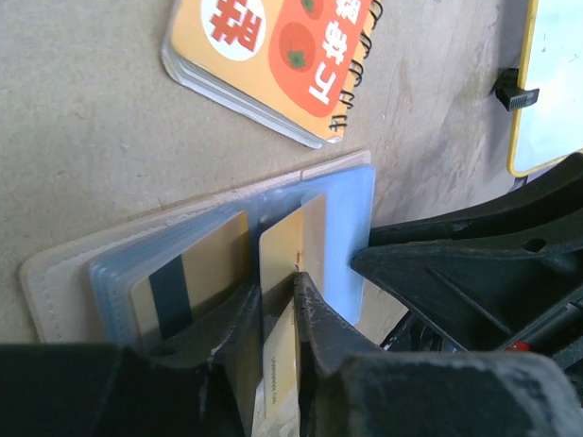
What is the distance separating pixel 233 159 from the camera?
130mm

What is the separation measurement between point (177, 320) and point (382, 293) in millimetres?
184

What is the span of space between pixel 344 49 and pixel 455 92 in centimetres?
17.1

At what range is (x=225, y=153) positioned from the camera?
127 millimetres

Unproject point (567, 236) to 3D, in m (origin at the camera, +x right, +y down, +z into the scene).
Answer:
(0.113, 0.007, 0.147)

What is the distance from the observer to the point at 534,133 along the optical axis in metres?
0.36

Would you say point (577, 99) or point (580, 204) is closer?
point (580, 204)

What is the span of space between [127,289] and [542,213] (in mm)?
188

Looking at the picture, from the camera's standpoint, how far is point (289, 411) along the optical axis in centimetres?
20.5

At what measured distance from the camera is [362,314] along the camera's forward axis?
24.6 centimetres

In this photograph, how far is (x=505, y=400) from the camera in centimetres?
3.1

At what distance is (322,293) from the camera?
17.8 centimetres

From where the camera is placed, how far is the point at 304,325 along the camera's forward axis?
0.300 feet

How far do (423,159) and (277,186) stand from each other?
151 millimetres

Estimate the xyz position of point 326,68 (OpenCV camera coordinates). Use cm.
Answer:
(1.3, -5.6, 13.7)

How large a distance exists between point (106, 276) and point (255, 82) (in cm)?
7.1

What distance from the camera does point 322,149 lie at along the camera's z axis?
168 millimetres

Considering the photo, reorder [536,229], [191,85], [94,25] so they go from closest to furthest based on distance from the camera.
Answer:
[94,25] → [191,85] → [536,229]

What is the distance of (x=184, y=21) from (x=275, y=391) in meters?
0.14

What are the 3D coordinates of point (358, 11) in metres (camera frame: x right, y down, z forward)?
(0.026, -0.081, 0.142)

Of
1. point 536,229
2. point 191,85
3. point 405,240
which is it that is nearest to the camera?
point 191,85

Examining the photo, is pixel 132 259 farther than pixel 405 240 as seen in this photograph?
No

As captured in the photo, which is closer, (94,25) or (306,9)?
(94,25)
